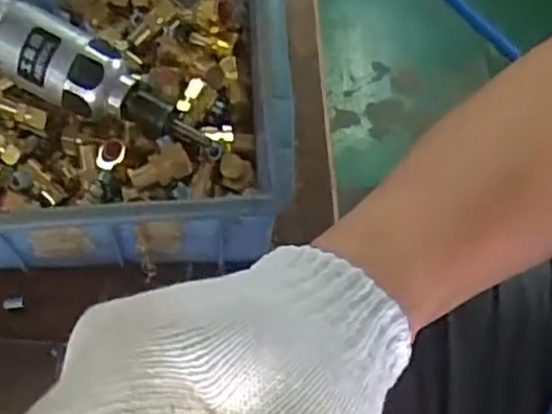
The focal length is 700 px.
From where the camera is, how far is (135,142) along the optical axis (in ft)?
1.25

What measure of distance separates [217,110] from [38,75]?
9.6 cm

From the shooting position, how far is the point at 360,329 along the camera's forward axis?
0.21 metres

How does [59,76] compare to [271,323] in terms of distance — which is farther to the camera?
[59,76]

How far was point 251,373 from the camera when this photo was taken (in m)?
0.18

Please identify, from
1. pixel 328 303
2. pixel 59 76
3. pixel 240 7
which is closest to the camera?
pixel 328 303

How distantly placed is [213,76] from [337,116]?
102.3cm

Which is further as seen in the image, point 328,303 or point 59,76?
point 59,76

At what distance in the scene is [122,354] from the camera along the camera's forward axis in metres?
0.17

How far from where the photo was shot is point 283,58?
1.257ft

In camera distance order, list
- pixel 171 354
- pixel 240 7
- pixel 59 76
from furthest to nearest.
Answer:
pixel 240 7
pixel 59 76
pixel 171 354

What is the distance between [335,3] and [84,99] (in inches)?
43.90

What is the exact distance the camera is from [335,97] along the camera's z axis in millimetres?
1397

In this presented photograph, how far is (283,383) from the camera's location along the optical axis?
180 mm

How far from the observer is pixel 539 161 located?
308 mm

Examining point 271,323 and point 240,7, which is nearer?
point 271,323

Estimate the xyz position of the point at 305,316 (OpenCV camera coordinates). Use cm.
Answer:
(0.8, 3.1, 19.7)

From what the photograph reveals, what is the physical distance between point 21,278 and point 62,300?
0.086 feet

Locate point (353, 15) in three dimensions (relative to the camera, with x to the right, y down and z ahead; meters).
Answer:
(0.147, -0.369, 1.433)

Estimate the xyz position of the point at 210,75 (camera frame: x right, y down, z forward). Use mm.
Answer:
(-37, -71, 391)

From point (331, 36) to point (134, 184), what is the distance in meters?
1.12

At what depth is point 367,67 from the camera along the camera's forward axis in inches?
56.51

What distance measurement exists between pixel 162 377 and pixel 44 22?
0.866 ft
